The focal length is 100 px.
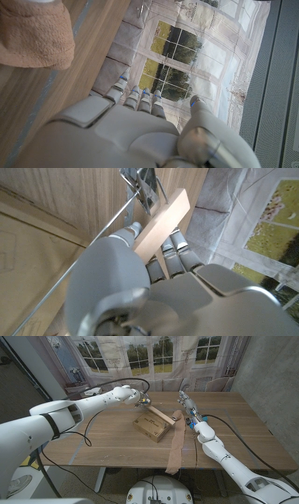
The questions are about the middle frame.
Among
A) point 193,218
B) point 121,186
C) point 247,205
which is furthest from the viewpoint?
point 193,218

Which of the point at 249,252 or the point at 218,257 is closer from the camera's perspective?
the point at 249,252

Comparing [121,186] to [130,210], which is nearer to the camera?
[121,186]

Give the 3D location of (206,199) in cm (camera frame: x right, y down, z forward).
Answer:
(19.1, -16.2, 33.4)

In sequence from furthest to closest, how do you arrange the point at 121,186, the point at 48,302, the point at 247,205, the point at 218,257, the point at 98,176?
the point at 218,257 > the point at 247,205 > the point at 121,186 > the point at 98,176 > the point at 48,302

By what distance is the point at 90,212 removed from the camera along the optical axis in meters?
0.16

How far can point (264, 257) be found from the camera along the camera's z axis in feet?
0.86

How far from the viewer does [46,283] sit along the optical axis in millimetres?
107

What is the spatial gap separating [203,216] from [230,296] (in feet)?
1.18

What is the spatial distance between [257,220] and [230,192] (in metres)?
0.10

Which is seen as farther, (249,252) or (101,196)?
(249,252)

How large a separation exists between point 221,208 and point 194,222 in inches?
3.47

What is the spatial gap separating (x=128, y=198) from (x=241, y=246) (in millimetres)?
325

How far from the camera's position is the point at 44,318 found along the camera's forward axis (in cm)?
12.5

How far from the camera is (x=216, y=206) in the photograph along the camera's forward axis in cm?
31.3

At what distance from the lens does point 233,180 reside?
27.1 cm

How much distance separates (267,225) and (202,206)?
167mm

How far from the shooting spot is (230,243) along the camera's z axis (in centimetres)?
31.0

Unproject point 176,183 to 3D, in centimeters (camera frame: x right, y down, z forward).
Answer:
(7.3, -16.1, 25.7)

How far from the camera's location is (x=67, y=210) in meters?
0.14

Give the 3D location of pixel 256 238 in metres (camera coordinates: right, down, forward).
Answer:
(0.278, -0.038, 0.265)

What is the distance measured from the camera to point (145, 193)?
123mm

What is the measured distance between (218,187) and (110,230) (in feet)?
1.07
